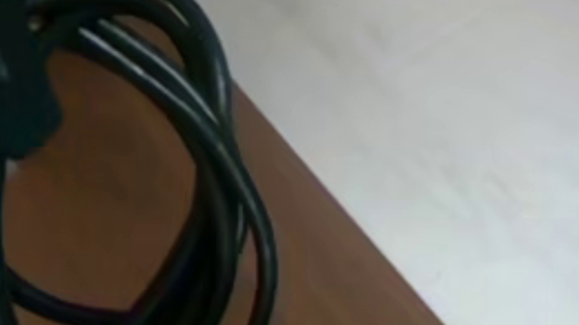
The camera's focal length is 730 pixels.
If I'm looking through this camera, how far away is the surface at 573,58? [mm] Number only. 541
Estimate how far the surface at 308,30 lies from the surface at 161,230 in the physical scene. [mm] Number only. 269
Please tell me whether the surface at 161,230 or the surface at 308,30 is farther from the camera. surface at 308,30
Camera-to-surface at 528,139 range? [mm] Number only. 578
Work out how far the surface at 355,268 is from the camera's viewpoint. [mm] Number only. 685
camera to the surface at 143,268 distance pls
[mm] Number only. 595
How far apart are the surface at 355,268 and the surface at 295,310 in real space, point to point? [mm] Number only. 92
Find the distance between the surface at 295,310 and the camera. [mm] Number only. 617
